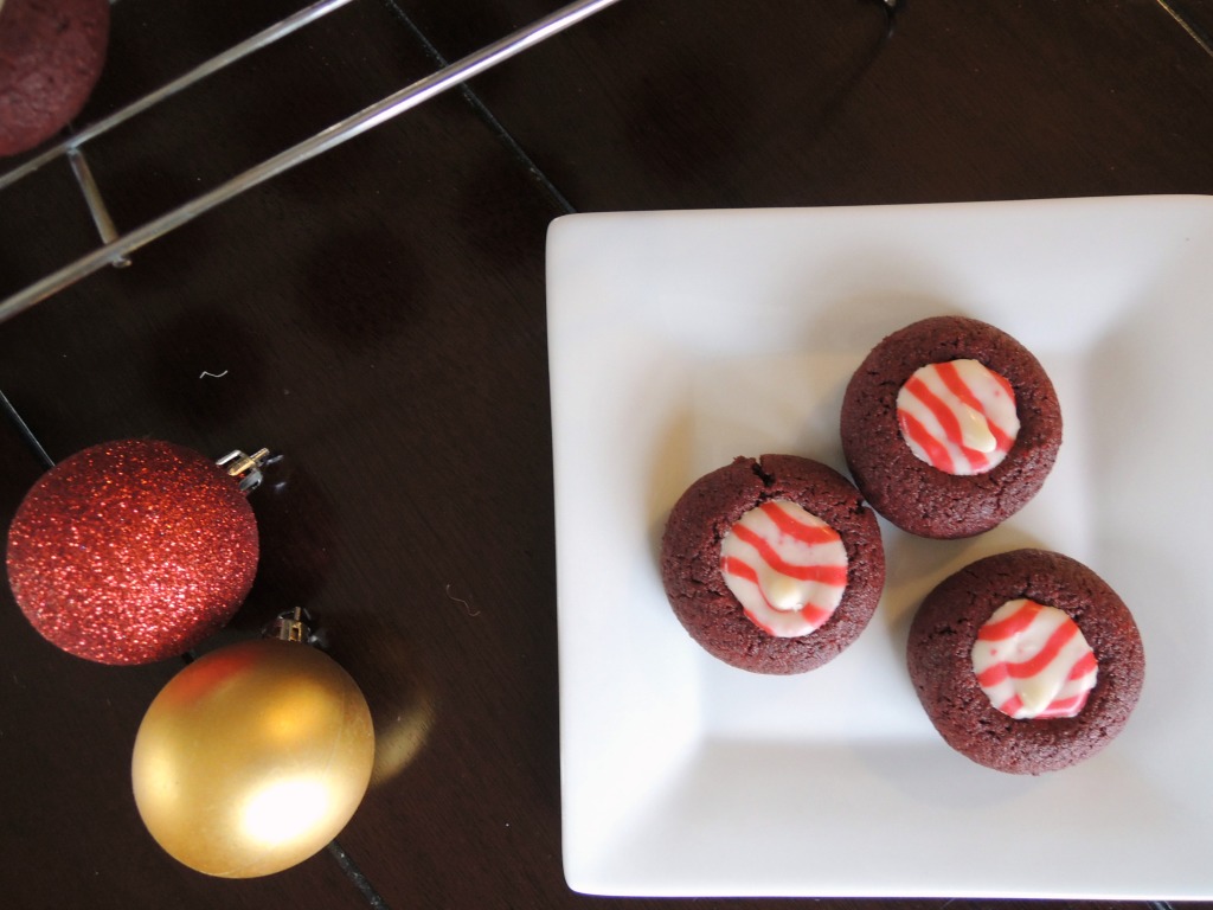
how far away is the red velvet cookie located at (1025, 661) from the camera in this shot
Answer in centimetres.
22.9 centimetres
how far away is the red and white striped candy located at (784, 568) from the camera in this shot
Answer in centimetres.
22.9 centimetres
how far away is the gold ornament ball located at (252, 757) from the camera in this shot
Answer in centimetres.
21.2 centimetres
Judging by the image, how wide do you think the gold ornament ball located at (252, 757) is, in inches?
1.8 inches
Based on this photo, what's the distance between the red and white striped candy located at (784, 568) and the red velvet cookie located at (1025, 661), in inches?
2.0 inches
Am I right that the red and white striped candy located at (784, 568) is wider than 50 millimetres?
no
